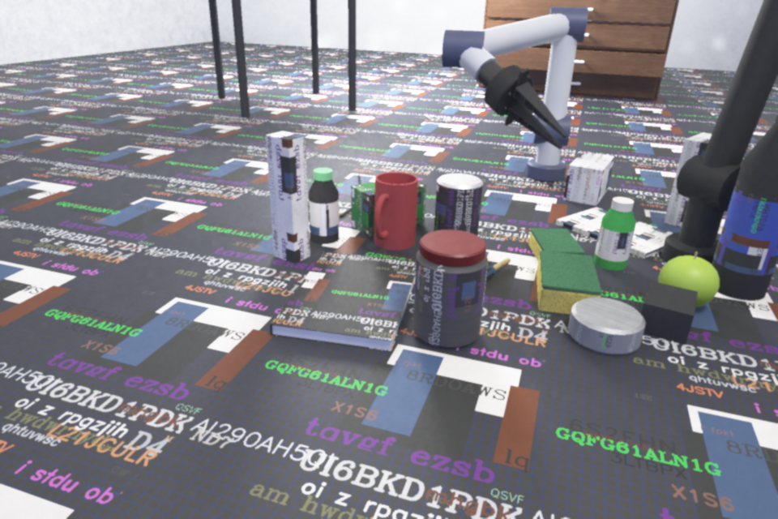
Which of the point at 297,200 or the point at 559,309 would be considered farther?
the point at 297,200

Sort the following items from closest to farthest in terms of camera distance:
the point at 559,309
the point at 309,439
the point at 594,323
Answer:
the point at 309,439 < the point at 594,323 < the point at 559,309

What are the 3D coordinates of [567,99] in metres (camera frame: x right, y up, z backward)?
(0.390, 0.350, -1.230)

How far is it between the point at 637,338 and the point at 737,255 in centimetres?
24.6

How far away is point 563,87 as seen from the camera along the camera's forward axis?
1.212 metres

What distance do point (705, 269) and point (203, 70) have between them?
2.698 m

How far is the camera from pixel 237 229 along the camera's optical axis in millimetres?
981

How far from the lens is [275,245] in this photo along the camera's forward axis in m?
0.875

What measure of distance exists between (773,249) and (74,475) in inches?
33.80

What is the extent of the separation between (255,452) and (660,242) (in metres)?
0.754

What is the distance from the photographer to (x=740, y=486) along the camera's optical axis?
1.599ft

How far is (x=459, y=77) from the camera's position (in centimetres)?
287.4

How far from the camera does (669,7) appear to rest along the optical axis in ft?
7.224

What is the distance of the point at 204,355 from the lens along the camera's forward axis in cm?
64.2

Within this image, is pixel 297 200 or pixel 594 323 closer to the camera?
pixel 594 323

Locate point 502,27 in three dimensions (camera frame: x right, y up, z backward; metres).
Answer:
(0.220, 0.452, -1.097)

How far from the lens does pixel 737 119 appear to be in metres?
0.797
